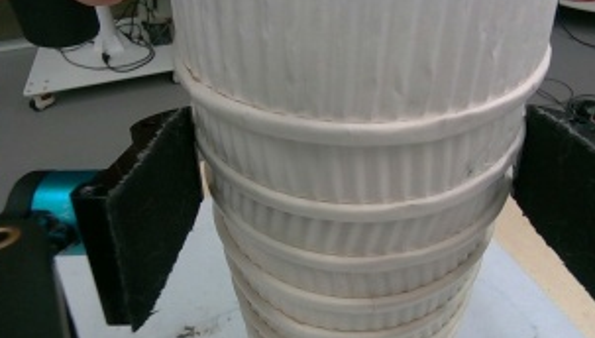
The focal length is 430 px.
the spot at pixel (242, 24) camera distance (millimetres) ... 67
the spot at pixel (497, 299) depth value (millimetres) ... 347
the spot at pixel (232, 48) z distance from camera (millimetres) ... 71
